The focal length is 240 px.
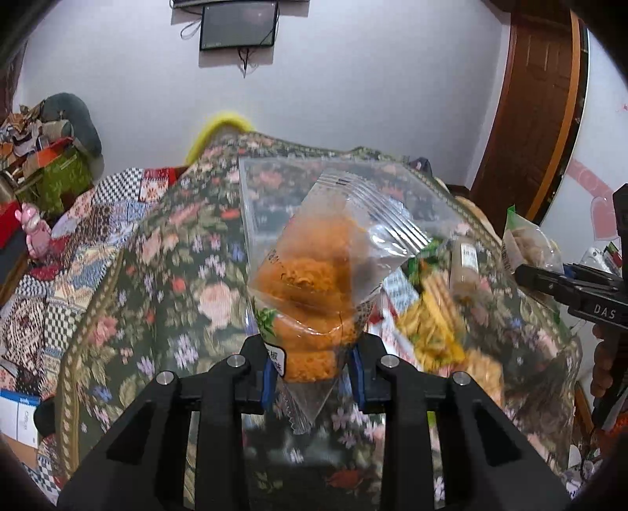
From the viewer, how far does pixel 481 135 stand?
63.82 inches

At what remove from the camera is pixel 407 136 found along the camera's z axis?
1.531 m

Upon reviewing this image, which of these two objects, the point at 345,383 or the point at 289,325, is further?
the point at 345,383

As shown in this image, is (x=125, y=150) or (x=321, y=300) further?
(x=125, y=150)

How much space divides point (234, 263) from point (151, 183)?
709 millimetres

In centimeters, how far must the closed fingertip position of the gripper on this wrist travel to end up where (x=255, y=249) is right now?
8.3

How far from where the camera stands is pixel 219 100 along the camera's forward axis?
1080mm

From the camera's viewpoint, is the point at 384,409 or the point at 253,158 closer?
the point at 384,409

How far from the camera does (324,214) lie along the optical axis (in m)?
0.091

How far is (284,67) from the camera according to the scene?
104.6 centimetres

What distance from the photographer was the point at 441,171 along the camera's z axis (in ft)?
5.996

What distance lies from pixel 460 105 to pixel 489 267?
1854mm

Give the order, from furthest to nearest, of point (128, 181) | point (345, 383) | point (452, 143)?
point (452, 143)
point (128, 181)
point (345, 383)

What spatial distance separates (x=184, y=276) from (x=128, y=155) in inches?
57.48

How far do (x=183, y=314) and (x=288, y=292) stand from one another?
6.75 inches

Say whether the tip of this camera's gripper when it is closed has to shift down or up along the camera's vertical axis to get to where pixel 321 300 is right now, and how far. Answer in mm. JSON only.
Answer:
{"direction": "up", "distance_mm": 19}

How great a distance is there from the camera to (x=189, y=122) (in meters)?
1.100

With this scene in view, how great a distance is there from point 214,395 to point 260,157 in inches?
20.83

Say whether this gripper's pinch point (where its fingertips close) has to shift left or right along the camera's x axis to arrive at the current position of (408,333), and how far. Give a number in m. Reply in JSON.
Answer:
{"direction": "right", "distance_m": 0.072}

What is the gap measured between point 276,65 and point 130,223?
110.0cm

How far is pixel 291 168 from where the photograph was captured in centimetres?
31.0

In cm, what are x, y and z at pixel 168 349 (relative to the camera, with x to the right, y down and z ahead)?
(-12.9, 8.4, 17.2)

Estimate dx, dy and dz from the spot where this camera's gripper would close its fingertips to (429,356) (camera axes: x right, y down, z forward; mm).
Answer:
(89, 45, 29)

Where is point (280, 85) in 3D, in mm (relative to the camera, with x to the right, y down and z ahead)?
(-191, -952, 1120)

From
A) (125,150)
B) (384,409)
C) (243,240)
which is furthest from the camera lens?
(125,150)

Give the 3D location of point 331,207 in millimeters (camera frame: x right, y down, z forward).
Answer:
(6, -18, 93)

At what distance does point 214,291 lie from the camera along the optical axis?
226mm
